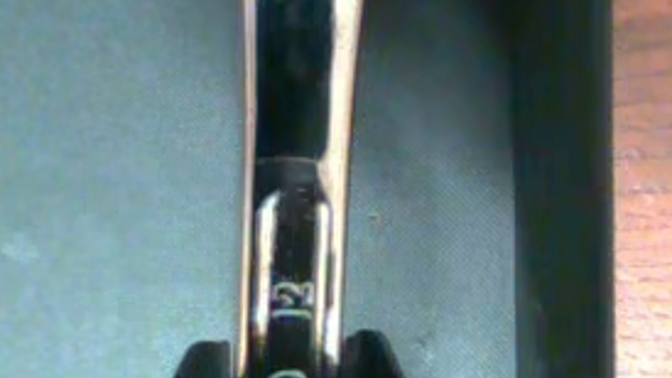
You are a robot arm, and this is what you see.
**Question:** At what distance from the camera does the point at x=150, y=79 appear?
(A) 6.8 inches (B) 3.8 inches
**Answer:** A

**Question:** I'd like the distance from the camera to the point at x=423, y=241.
(A) 14.3 inches (B) 1.5 inches (C) 3.2 inches (D) 6.7 inches
**Answer:** D

**Question:** what is distance of the point at x=469, y=349 to the camera
(A) 2.9 inches (B) 6.8 inches (C) 4.5 inches (D) 10.3 inches
**Answer:** B

